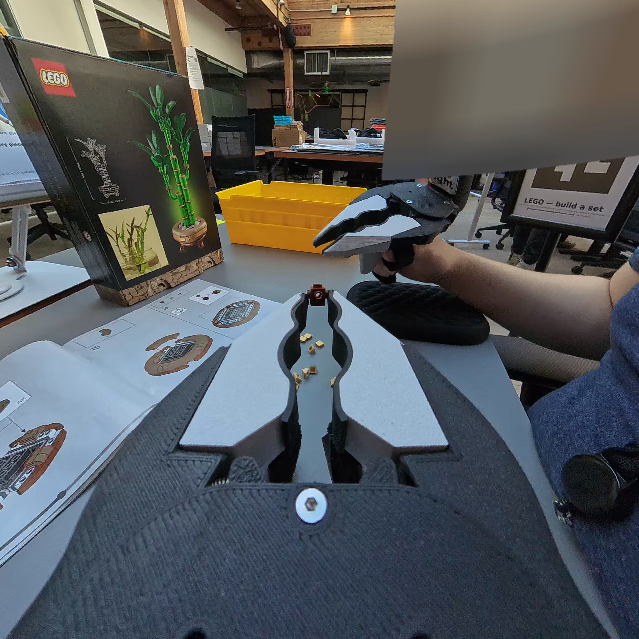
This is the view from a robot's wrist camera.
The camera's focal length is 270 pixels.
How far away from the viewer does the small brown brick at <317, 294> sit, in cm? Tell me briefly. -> 14.4cm.
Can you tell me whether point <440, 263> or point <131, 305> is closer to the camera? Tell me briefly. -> Pretty sure it's point <440, 263>.
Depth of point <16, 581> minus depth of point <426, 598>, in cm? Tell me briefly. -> Close to 10.3cm.
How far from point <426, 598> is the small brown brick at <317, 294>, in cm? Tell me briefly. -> Just about 11.9cm.
